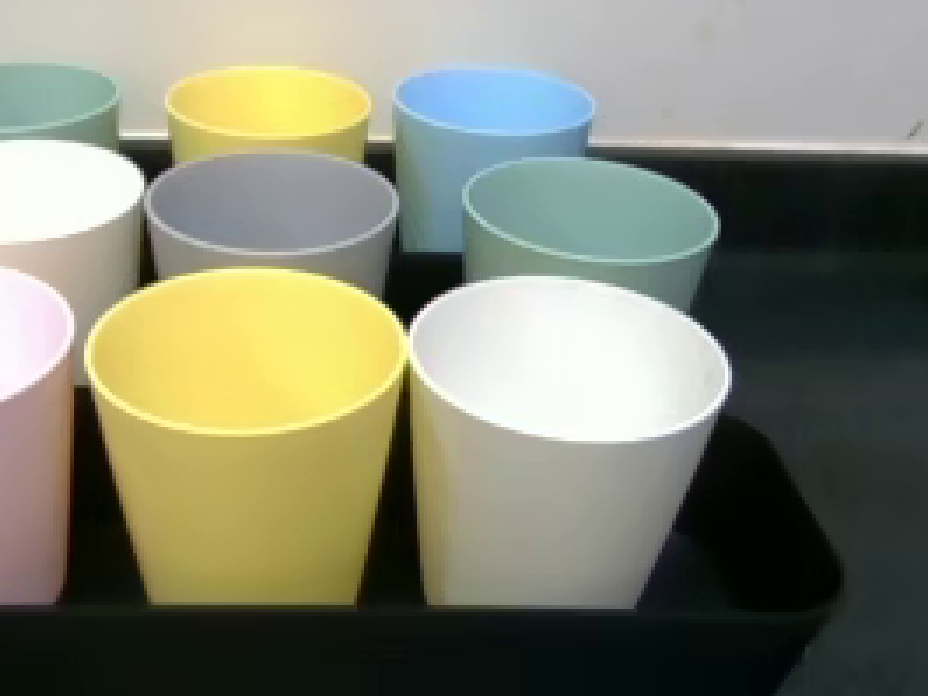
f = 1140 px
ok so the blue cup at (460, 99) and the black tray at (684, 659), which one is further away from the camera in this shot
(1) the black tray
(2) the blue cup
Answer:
2
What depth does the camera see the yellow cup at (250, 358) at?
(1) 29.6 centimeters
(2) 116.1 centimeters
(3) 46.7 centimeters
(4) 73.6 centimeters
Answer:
1
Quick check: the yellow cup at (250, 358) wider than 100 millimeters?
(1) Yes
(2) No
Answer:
2
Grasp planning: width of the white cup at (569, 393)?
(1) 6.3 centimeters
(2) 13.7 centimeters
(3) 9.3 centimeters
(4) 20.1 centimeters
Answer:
1
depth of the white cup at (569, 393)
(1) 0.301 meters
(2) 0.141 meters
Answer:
1
